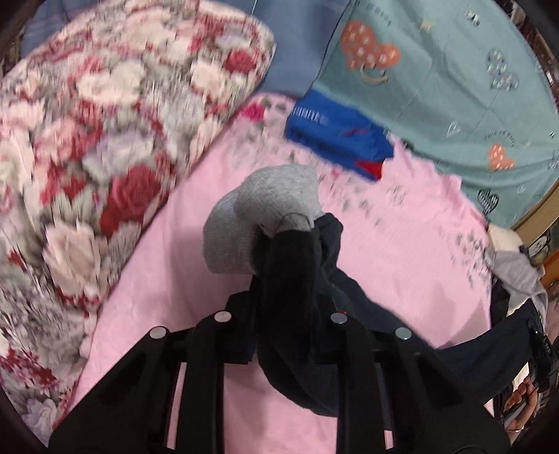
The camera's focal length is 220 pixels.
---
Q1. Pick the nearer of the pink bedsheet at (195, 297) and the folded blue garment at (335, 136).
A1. The pink bedsheet

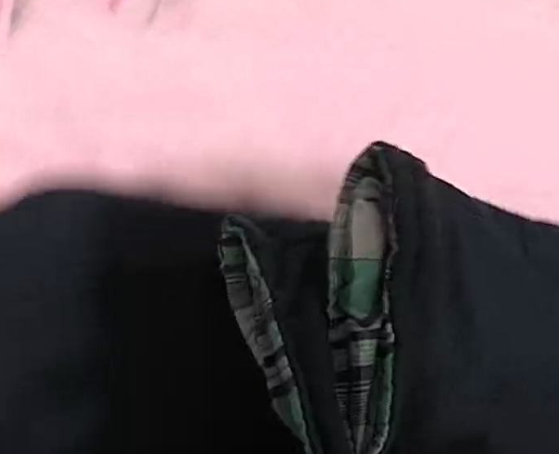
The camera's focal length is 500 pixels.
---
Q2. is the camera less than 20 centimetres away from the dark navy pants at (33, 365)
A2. Yes

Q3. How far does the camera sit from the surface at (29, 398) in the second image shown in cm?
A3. 11.9 centimetres

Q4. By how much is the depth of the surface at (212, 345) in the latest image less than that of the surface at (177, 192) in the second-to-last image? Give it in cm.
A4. 11.9 centimetres

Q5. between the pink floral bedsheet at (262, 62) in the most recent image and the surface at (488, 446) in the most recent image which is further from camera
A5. The pink floral bedsheet at (262, 62) in the most recent image

